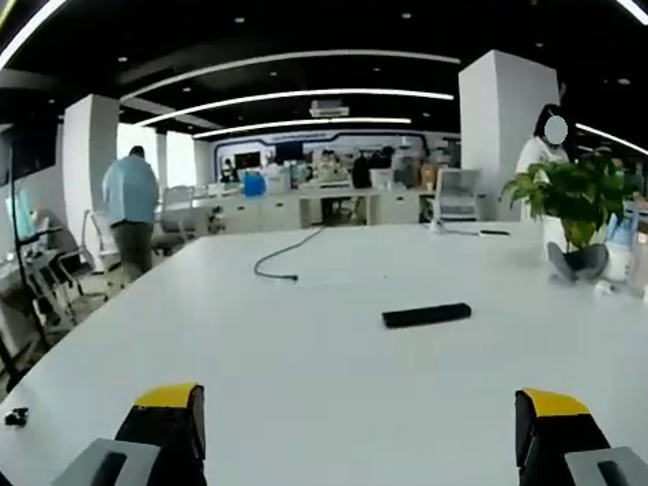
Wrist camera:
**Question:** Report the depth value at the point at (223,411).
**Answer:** Approx. 26.8 cm.

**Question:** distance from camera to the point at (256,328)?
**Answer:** Approx. 45.6 cm.

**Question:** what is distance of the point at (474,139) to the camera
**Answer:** Approx. 324.1 cm.

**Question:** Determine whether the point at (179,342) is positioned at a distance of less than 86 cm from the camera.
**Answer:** Yes.

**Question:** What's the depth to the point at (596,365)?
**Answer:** Approx. 22.7 cm.

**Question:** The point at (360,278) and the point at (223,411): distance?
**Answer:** Approx. 43.4 cm.

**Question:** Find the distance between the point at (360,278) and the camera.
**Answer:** Approx. 63.9 cm.

